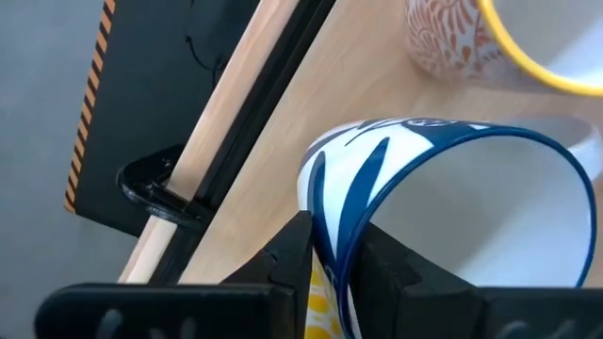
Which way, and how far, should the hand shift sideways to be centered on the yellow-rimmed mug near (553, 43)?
right by 0.131 metres
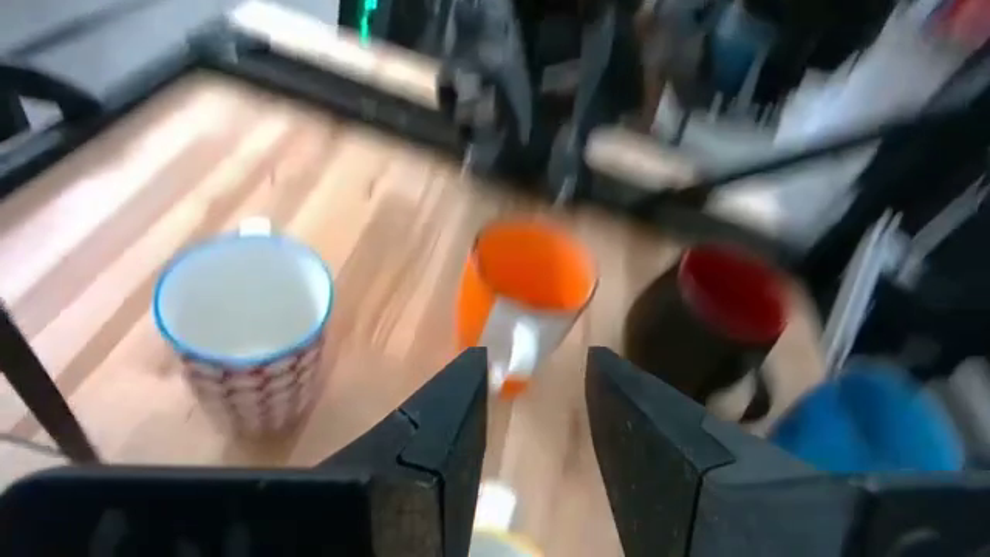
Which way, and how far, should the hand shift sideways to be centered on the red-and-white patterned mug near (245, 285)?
left by 0.150 metres
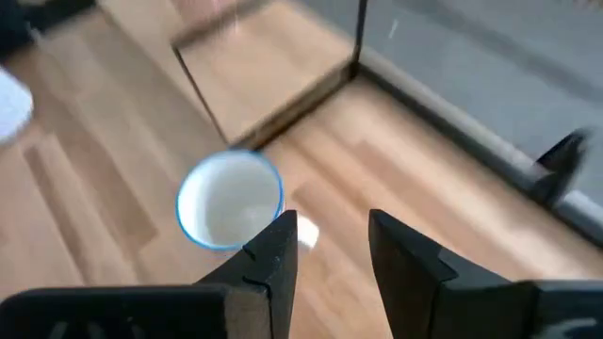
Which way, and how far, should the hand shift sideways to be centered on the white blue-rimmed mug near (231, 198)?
left by 0.079 metres
